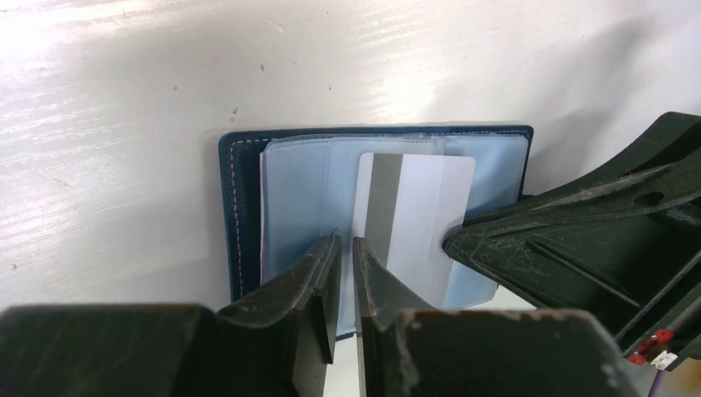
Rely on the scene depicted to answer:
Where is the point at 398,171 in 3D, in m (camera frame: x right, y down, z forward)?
(0.018, -0.013, 0.152)

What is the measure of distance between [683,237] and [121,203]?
0.207m

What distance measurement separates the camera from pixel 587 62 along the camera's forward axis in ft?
0.653

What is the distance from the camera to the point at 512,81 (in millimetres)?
176

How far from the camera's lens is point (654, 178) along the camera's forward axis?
0.148 meters

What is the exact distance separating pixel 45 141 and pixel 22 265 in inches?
1.53

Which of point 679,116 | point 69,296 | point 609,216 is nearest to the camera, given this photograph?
point 69,296

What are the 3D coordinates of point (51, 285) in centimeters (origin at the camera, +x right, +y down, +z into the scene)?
(-9.5, 2.6, 11.1)

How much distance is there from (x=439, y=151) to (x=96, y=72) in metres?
0.127

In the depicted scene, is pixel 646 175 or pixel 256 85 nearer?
pixel 256 85

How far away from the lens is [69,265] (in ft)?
0.367

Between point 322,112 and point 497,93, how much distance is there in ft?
0.303

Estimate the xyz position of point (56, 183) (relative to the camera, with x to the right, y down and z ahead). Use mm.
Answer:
(-87, -6, 103)

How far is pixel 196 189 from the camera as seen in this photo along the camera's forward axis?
12.3 centimetres

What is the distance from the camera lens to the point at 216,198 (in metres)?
0.127

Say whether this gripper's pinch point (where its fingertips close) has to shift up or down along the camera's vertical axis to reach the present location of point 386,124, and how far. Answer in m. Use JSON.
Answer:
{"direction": "up", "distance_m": 0.049}

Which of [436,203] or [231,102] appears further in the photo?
[436,203]

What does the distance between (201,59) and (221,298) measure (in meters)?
0.088

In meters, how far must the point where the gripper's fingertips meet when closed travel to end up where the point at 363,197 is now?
0.020

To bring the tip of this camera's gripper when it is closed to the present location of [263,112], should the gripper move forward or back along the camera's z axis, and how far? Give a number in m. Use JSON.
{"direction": "back", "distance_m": 0.025}

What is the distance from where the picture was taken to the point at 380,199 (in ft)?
0.503

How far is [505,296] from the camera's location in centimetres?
23.9

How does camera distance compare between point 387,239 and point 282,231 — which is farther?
point 387,239

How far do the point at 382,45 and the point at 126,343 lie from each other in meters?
0.133

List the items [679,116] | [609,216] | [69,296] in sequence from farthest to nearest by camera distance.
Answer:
1. [679,116]
2. [609,216]
3. [69,296]

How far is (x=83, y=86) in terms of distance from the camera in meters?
0.099

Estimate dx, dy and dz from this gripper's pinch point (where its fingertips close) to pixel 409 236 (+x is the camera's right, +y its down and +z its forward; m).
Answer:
(0.030, -0.001, 0.015)
